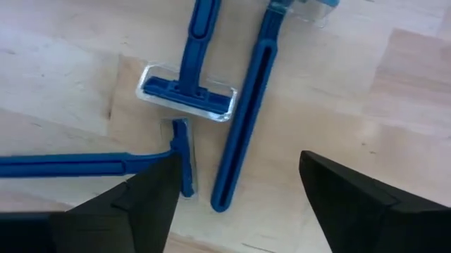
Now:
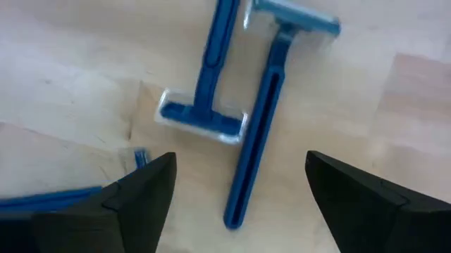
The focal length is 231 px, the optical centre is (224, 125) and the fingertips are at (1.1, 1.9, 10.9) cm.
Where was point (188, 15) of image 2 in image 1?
out of view
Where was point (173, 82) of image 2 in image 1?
[155, 55]
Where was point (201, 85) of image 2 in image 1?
[187, 59]
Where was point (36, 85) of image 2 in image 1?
out of view
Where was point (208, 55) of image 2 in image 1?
[194, 24]
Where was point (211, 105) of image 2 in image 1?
[198, 81]
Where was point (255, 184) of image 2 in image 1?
[243, 165]
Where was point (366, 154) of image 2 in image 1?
[358, 134]
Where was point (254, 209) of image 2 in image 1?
[241, 190]
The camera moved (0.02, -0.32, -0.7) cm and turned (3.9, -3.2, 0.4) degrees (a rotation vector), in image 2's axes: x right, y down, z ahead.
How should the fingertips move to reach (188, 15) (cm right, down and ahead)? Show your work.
Same point in image 1: out of view, so can't triangulate
Estimated depth: about 11.7 cm
Right of the camera = (x - centre x) * depth / focal length = (188 - 224) * 11.7 / 231 = -1.8 cm
Down from the camera = (y - centre y) * depth / focal length = (15 - 125) * 11.7 / 231 = -5.6 cm
From the fingertips = (right, down, depth) - fingertips = (-1.8, -5.6, 11.7) - (1.1, 1.9, 10.9) = (-2.9, -7.5, 0.8) cm
Between the fingers? no
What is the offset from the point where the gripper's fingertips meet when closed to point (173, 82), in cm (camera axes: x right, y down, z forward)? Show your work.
Same point in image 1: (155, 55)
Lens distortion: small
Corrected for the turn = (155, 55) rotated by (-3.9, 3.2, -0.4) degrees = (170, 73)
Shift in y = 73 - 82 = -9 px, too small to triangulate
Estimated depth: about 12.2 cm
Right of the camera = (x - centre x) * depth / focal length = (173 - 224) * 12.2 / 231 = -2.7 cm
Down from the camera = (y - centre y) * depth / focal length = (82 - 125) * 12.2 / 231 = -2.3 cm
From the fingertips = (right, down, depth) - fingertips = (-2.7, -2.3, 12.2) - (1.1, 1.9, 10.9) = (-3.8, -4.2, 1.3) cm
Between the fingers? no
